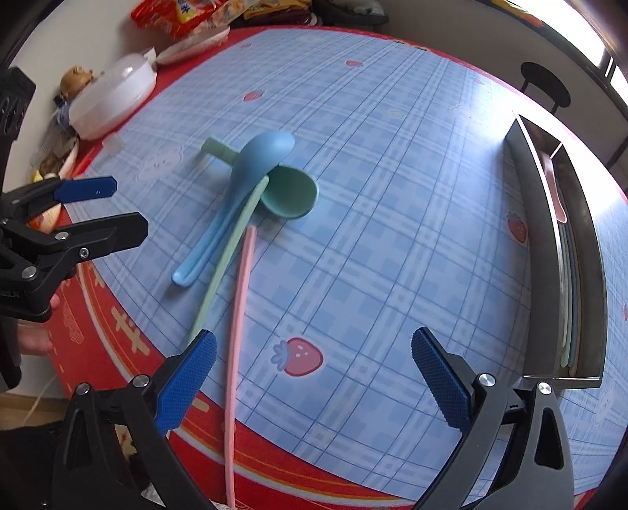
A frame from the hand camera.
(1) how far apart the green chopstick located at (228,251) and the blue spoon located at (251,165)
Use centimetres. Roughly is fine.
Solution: roughly 7 centimetres
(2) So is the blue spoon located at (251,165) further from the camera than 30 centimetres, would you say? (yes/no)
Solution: No.
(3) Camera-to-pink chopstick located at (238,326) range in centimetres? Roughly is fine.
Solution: 15 centimetres from the camera.
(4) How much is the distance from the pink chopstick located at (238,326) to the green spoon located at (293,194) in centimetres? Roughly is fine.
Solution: Roughly 10 centimetres.
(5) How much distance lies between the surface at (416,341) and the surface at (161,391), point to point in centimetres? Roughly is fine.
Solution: 11 centimetres or so.
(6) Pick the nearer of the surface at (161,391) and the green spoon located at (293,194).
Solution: It's the surface at (161,391).
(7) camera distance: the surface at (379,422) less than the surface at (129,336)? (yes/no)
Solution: Yes.
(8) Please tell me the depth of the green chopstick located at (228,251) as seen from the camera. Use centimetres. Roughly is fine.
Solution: Roughly 16 centimetres.
